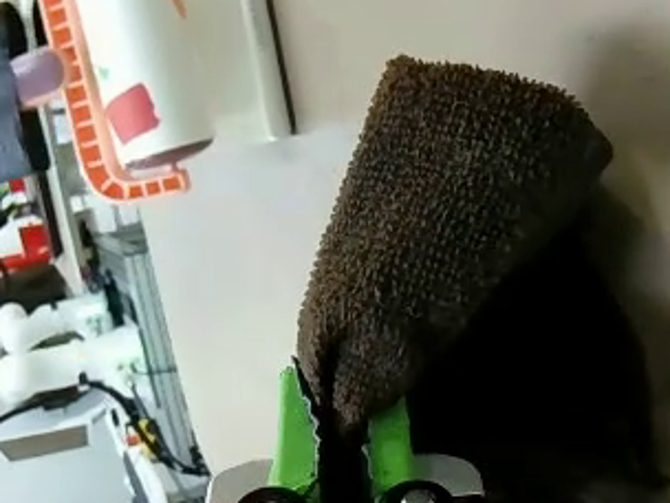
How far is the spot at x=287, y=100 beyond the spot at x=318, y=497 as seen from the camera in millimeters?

250 mm

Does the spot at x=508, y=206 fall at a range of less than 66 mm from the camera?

no

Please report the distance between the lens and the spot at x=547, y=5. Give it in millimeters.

186 mm

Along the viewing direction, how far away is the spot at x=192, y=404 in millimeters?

812 mm

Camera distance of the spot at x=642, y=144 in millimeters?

168 mm

